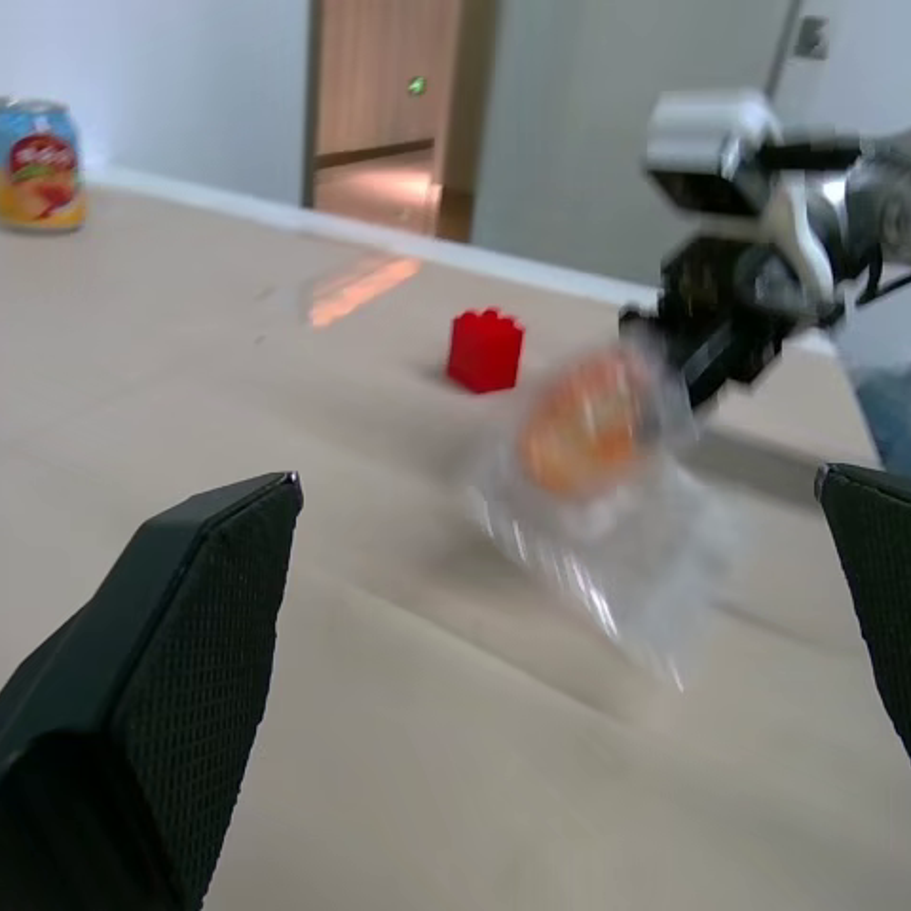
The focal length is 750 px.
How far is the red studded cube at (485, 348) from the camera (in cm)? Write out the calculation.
Real size ≈ 4.9 cm
Opposite edges: (479, 394), (491, 309)
Apparent size = √((491 - 479)² + (394 - 309)²) = 86 px
Depth = focal length · real size / apparent size = 750 · 4.9 / 86 = 42.7 cm
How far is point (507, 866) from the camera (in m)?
0.188
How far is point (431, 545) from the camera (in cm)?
29.6
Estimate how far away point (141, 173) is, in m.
0.827
